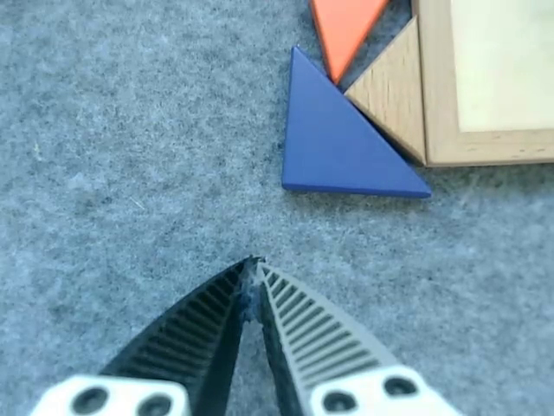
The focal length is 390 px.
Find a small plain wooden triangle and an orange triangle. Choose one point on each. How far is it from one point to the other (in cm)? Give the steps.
Small plain wooden triangle: pixel (385, 93), depth: about 11.9 cm
Orange triangle: pixel (344, 22), depth: about 12.1 cm
Offset in the image plane: about 2.6 cm
Depth offset = 12.1 - 11.9 = 0.2 cm
Straight-line distance = sqrt(offset in the image plane^2 + depth offset^2) = sqrt(2.6^2 + 0.2^2) = 2.6 cm
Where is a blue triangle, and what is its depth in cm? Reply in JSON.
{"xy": [335, 152], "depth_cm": 11.9}
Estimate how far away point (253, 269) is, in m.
0.12
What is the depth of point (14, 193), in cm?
14.0
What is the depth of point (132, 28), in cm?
13.7
